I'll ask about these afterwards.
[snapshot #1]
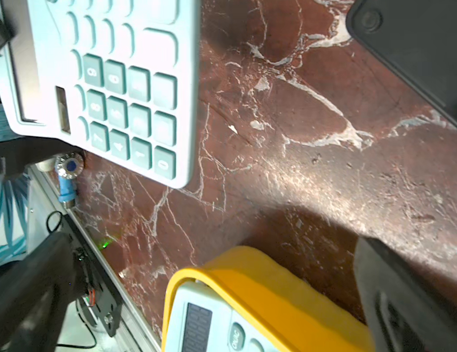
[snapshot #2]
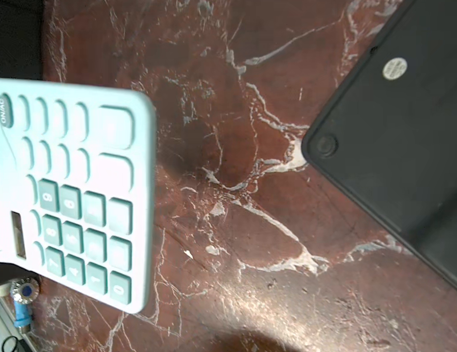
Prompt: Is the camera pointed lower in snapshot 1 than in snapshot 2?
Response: yes

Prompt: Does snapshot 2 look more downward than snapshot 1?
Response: no

